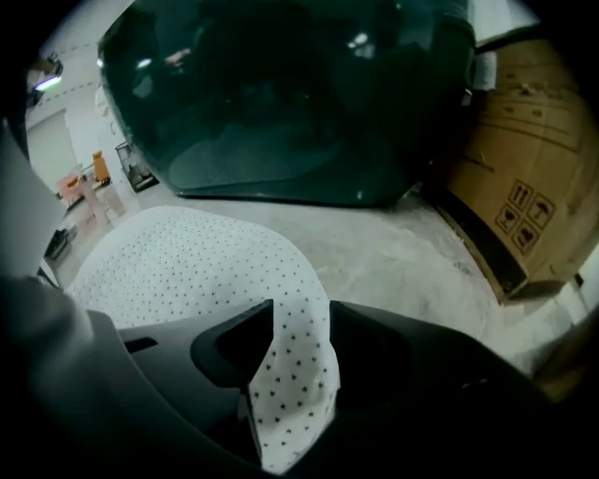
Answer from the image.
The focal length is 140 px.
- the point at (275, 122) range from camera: 7.9 in
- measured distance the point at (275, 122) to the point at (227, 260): 9.3 in
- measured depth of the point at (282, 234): 9.3 in
